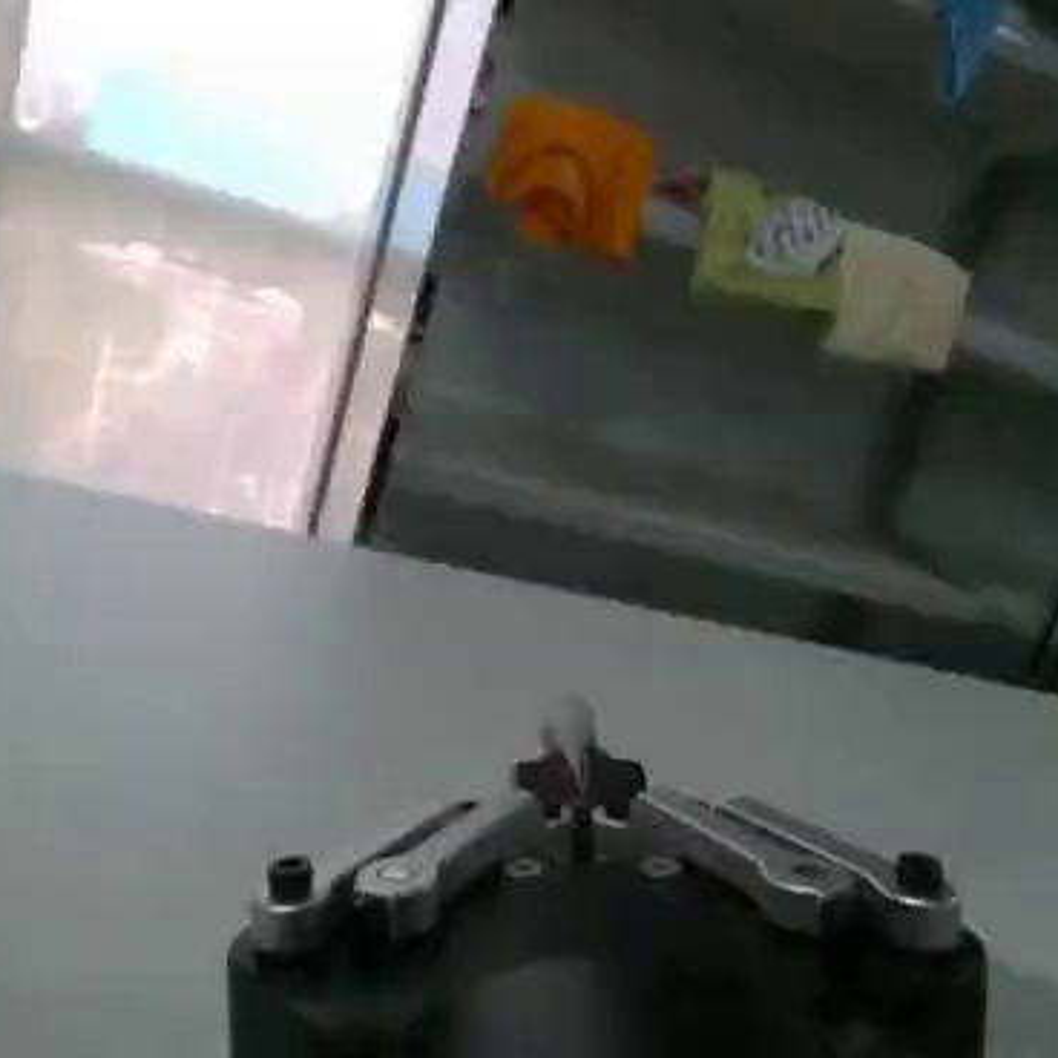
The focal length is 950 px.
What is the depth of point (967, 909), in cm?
38.1
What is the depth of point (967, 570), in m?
1.464
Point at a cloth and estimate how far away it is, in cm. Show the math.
Location: (576, 159)
Endpoints: (493, 156), (648, 197)
Size in pixels = √((648 - 493)² + (197 - 156)²) = 160 px
Actual size ≈ 18.2 cm
Depth = focal length · actual size / size in pixels = 950 · 18.2 / 160 = 108.1 cm
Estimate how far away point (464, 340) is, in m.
1.461
